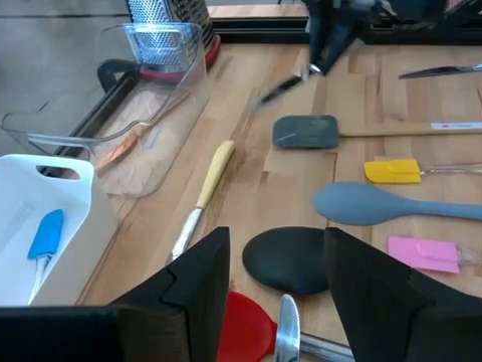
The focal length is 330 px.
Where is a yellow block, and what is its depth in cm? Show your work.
Location: (393, 172)
Edges: (366, 171), (420, 171)
Span in the image = 420 - 366 = 54 px
True span: about 5.9 cm
Depth = focal length * true span / span in the image = 330 * 5.9 / 54 = 36.1 cm
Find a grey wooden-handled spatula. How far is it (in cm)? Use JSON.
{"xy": [305, 131], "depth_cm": 43.2}
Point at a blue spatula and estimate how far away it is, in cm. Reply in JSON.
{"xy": [47, 236], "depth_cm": 36.8}
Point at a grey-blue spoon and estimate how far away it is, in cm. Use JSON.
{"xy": [426, 205], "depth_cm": 33.8}
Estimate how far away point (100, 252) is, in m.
0.344
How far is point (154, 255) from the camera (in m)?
0.343
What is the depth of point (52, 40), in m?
2.881
